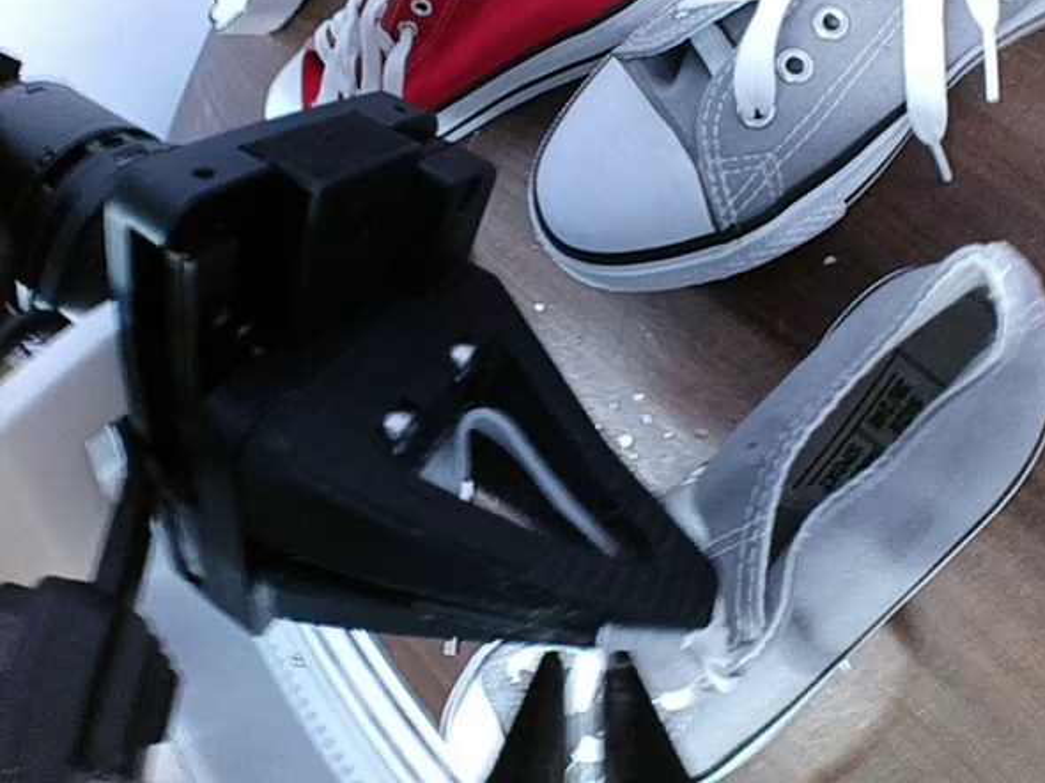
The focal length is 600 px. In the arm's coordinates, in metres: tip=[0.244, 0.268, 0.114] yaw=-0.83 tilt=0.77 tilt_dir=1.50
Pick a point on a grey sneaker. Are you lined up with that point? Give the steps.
Grey sneaker: pixel (959, 427)
Going straight down, the gripper lands at: (585, 675)
Error right in the picture ≈ 0.060 m
Error up in the picture ≈ 0.039 m
Picture right, in the arm's axes = (cos(yaw), sin(yaw)) = (cos(-0.83), sin(-0.83)) = (0.675, -0.738)
Picture up, in the arm's axes = (-sin(yaw), cos(yaw)) = (0.738, 0.675)
Move = error right × picture right + error up × picture up = 0.060 × (0.675, -0.738) + 0.039 × (0.738, 0.675) = (0.069, -0.018) m
Target = tip + move = (0.244, 0.268) + (0.069, -0.018) = (0.313, 0.250) m
Length of the move = √(0.069² + (-0.018)²) = 0.071 m
Lined up (within 0.02 m)? 0.071 ≥ 0.02, so no
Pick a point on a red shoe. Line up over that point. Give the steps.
Red shoe: pixel (473, 22)
Going straight down, the gripper lands at: (585, 675)
Error right in the picture ≈ -0.086 m
Error up in the picture ≈ 0.198 m
Picture right, in the arm's axes = (cos(yaw), sin(yaw)) = (cos(-0.83), sin(-0.83)) = (0.675, -0.738)
Picture up, in the arm's axes = (-sin(yaw), cos(yaw)) = (0.738, 0.675)
Move = error right × picture right + error up × picture up = -0.086 × (0.675, -0.738) + 0.198 × (0.738, 0.675) = (0.088, 0.197) m
Target = tip + move = (0.244, 0.268) + (0.088, 0.197) = (0.332, 0.465) m
Length of the move = √(0.088² + 0.197²) = 0.216 m
Lined up already (within 0.02 m)? 0.216 ≥ 0.02, so no
